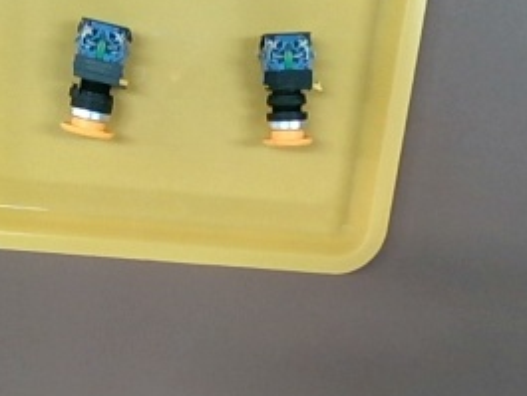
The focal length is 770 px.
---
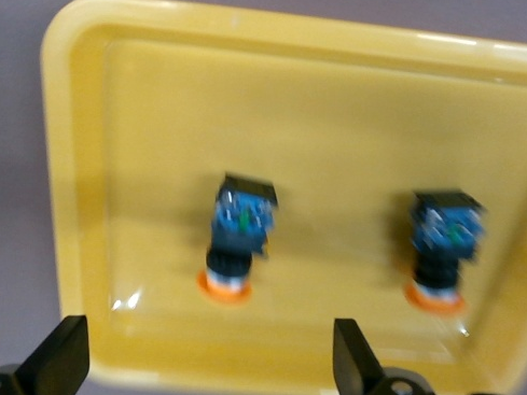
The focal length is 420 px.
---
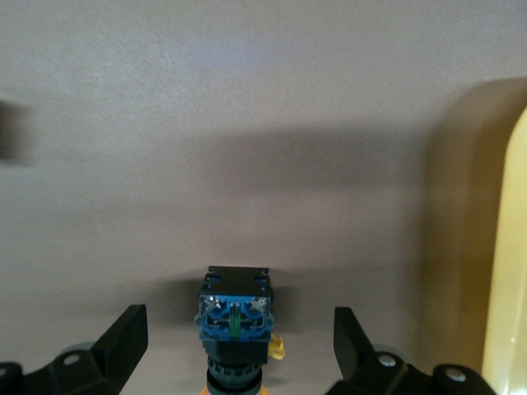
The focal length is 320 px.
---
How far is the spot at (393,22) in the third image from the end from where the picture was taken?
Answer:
22.2 inches
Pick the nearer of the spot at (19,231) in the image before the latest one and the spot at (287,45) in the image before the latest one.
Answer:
the spot at (287,45) in the image before the latest one
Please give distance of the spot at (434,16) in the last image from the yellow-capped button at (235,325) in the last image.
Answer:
6.5 inches
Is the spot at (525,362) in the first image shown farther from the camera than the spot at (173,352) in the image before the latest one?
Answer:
yes
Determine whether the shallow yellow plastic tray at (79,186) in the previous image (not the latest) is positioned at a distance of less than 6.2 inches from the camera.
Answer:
no
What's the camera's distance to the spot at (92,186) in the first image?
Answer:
22.7 inches
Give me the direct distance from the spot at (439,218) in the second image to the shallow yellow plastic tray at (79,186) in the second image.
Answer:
8.6 inches
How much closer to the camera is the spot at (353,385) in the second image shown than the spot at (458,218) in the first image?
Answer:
19.3 inches
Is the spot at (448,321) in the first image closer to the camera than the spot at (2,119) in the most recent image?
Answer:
no
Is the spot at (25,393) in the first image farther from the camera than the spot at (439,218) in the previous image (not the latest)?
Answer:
yes
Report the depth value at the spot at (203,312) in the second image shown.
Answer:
12.5 inches
